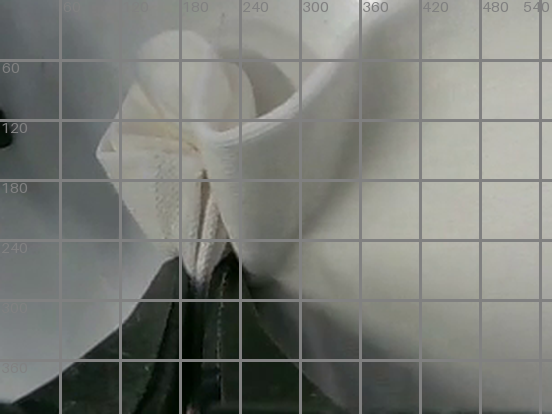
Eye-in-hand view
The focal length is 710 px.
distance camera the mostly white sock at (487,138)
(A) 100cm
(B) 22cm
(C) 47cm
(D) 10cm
D
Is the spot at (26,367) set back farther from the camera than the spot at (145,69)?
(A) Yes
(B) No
A
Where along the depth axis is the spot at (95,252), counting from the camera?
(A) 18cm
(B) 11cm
A
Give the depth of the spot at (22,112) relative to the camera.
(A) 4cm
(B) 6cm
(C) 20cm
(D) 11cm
C
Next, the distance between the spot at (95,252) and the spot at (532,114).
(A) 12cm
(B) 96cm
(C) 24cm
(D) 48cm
A
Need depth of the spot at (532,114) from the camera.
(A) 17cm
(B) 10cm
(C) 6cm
B
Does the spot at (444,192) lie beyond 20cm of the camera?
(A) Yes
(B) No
B
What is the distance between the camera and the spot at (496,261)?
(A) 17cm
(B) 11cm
B
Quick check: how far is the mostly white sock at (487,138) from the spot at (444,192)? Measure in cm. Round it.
1cm.
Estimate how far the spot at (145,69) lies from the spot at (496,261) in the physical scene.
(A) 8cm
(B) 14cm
A
